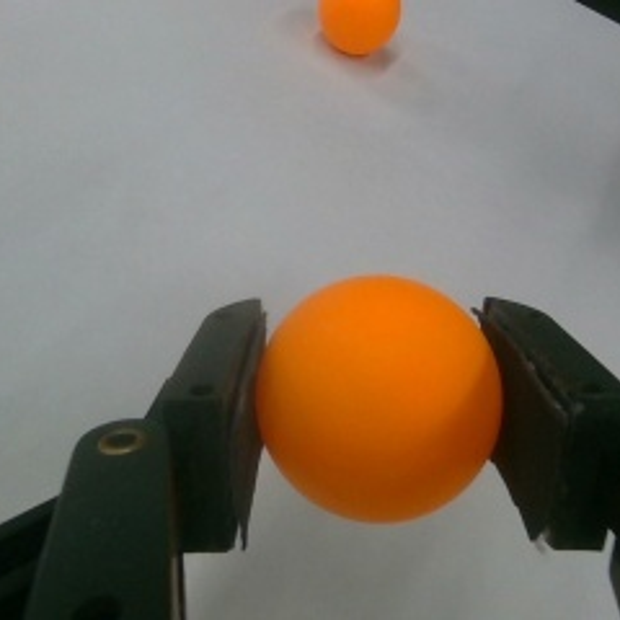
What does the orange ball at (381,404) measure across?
Maybe 3.5 cm.
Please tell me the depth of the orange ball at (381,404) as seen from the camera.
6.7 cm, roughly.
